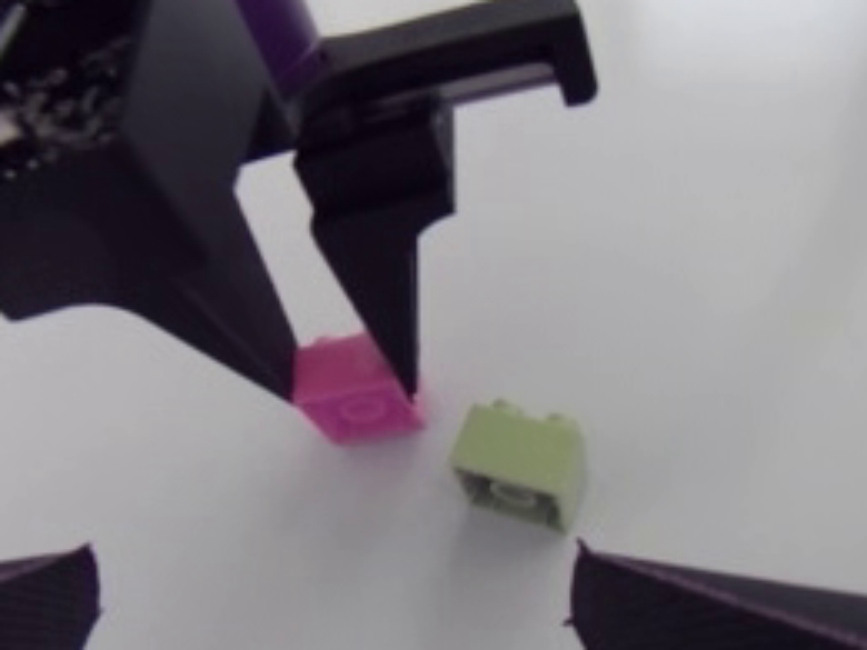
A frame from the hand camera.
### Tell me the width of the pink brick at [351, 398] in the real world. In millimetres, please.
31 millimetres

### Is it the pink brick at [351, 398] or the green brick at [515, 451] that's closer to the camera?
the green brick

